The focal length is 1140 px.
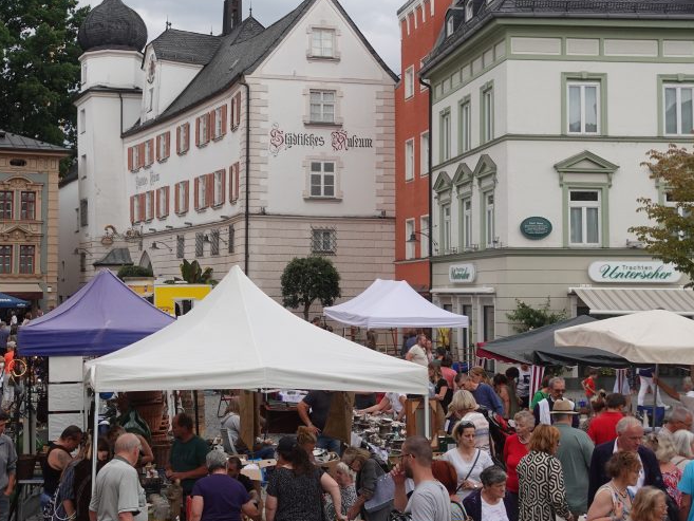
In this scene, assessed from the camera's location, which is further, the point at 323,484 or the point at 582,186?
the point at 582,186

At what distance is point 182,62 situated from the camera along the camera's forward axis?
5679 centimetres

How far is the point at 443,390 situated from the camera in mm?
17158

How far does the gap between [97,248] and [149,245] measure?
4.82 metres

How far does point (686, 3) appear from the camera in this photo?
31.2 meters

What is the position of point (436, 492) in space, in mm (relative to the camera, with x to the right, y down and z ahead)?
(587, 1526, 7613)

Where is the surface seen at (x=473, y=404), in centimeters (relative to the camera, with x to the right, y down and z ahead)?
(135, 153, 1236)

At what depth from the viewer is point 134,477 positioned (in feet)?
27.6

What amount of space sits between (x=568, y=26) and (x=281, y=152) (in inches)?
657

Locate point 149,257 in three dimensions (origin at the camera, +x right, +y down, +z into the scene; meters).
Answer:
(-9.91, -0.15, 56.92)

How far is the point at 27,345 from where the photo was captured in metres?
14.4

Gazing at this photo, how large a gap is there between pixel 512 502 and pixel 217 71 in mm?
45287

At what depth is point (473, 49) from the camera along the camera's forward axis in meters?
33.2

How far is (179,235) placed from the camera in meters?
53.0

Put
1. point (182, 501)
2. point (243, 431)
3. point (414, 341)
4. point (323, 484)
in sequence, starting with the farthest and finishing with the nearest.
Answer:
point (414, 341) > point (243, 431) > point (182, 501) > point (323, 484)

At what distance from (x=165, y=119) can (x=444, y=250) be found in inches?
861

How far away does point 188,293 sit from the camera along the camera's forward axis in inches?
1267

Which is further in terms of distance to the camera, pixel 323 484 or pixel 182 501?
pixel 182 501

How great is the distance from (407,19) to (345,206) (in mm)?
8376

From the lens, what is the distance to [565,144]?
1226 inches

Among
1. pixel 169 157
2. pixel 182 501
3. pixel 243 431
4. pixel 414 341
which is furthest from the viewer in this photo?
pixel 169 157

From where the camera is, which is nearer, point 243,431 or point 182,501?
point 182,501

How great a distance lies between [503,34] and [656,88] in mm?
4417
